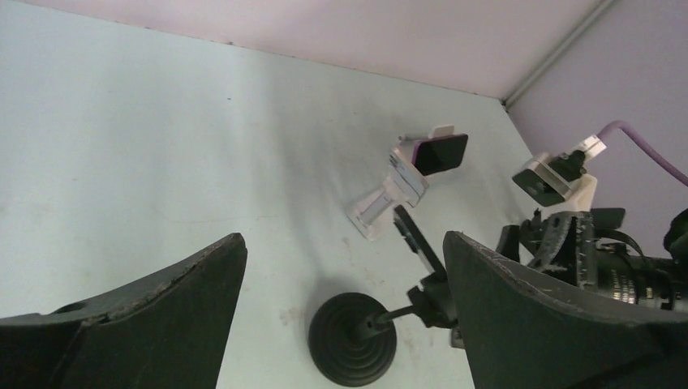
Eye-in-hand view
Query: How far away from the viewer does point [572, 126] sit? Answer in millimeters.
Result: Close to 897 millimeters.
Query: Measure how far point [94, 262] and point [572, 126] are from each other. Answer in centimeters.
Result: ~104.0 centimeters
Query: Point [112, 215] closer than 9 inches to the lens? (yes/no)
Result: no
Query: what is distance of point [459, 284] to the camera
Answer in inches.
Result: Its depth is about 5.0 inches.
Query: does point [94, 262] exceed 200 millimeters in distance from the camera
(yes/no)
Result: yes
